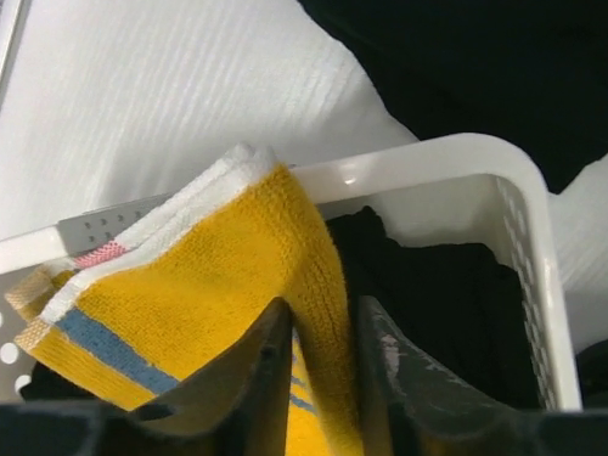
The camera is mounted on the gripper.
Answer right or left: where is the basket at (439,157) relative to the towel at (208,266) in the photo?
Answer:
right
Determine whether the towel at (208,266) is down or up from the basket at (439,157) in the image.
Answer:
down
